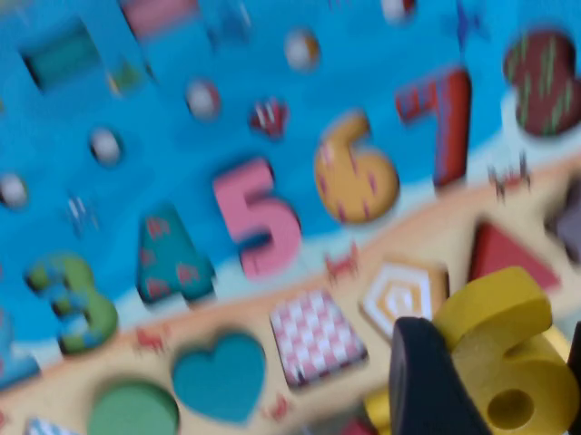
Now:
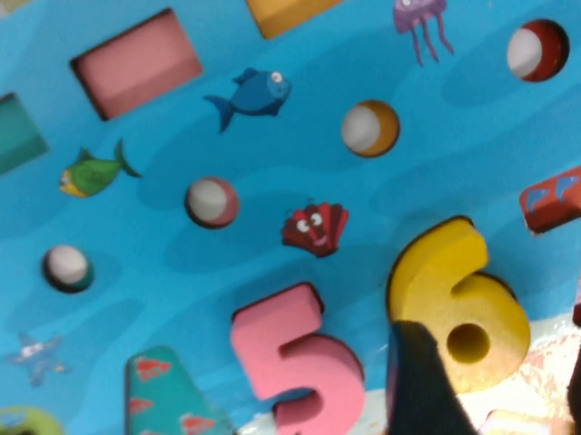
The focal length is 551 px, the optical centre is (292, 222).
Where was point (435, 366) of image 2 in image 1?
on the gripper
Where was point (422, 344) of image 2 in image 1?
on the gripper
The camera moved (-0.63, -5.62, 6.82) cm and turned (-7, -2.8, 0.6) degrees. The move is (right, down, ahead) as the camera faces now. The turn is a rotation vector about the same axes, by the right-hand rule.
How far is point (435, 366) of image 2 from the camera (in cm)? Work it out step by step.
Match in image 1: it moves with the camera, so can't triangulate
Depth ≈ 9.2 cm
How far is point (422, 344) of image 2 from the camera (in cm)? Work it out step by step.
Match in image 1: it moves with the camera, so can't triangulate
Depth ≈ 10.0 cm
